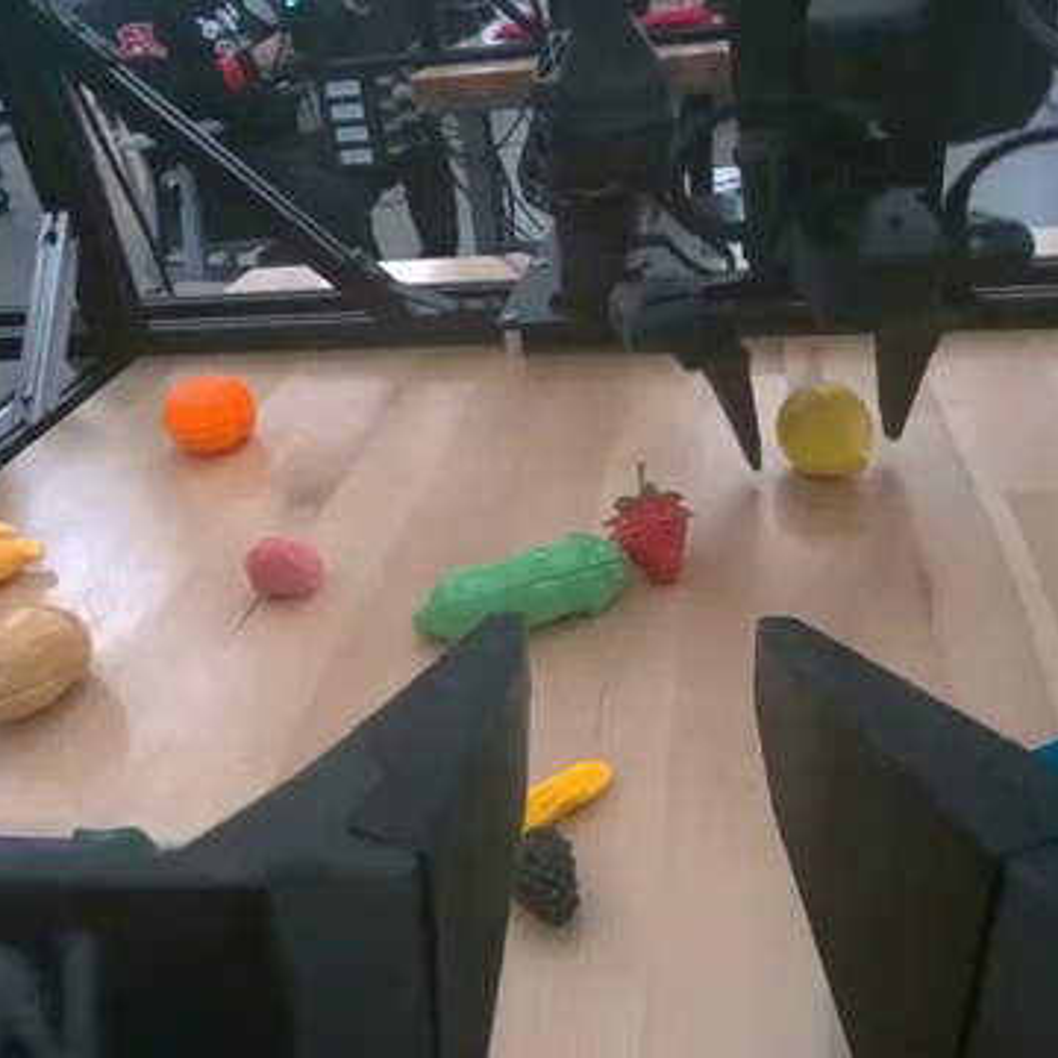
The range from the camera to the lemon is 46 cm.
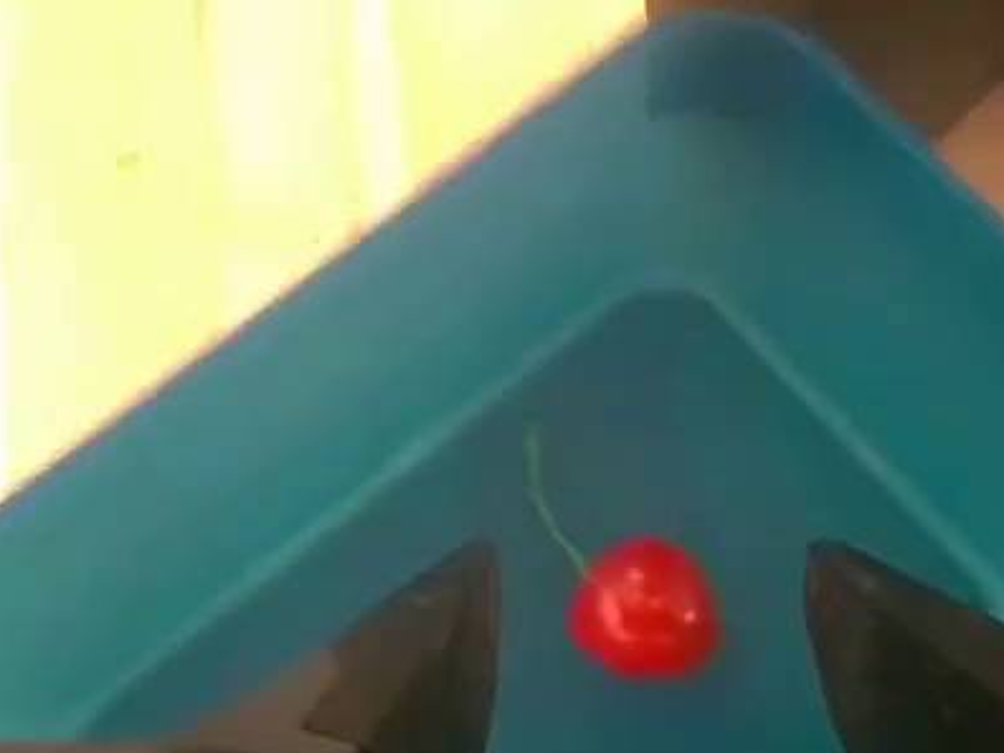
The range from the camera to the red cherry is 16 cm.
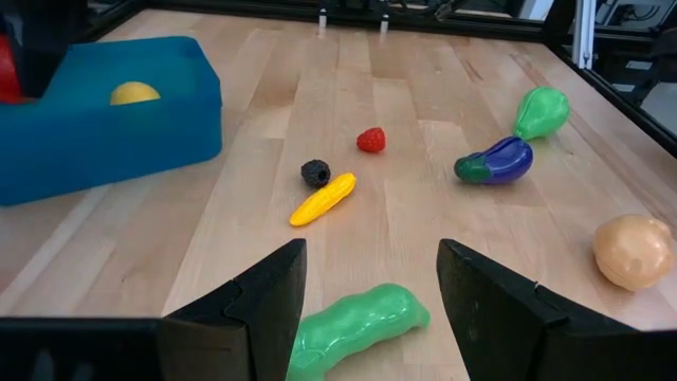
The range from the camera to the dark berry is 27 cm.
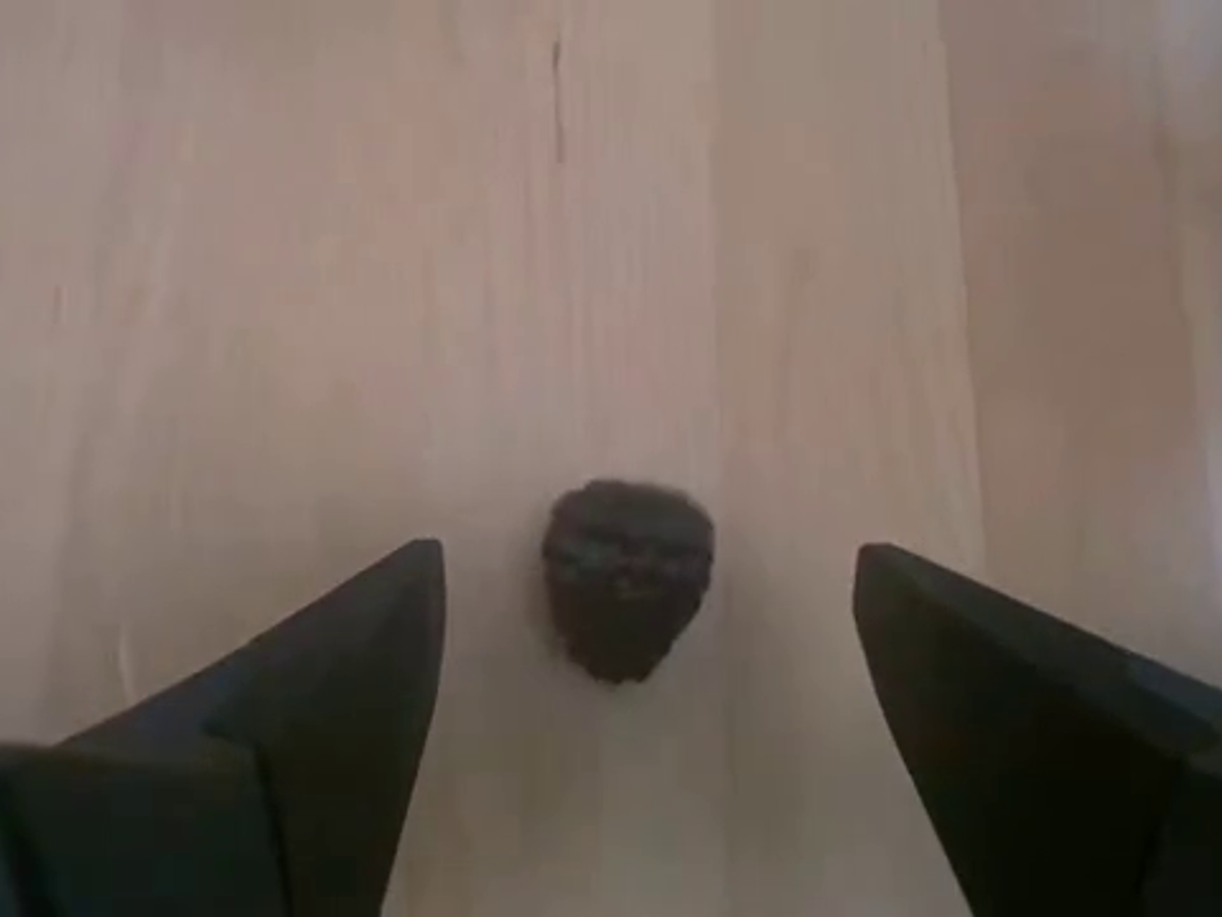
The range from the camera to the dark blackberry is 12 cm.
